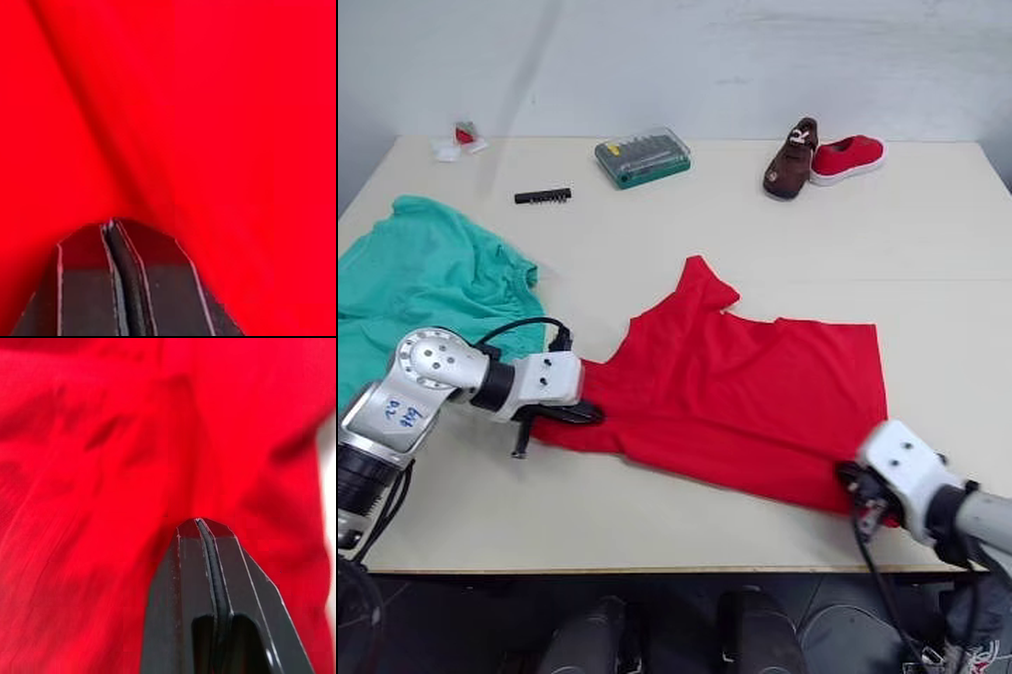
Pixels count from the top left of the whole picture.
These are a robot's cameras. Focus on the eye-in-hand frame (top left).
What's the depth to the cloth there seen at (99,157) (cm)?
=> 9.6
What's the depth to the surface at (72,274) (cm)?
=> 7.3
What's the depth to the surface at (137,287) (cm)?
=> 7.2
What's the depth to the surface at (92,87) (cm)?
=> 9.8
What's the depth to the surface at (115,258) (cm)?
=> 8.0
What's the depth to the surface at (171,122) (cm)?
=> 10.0
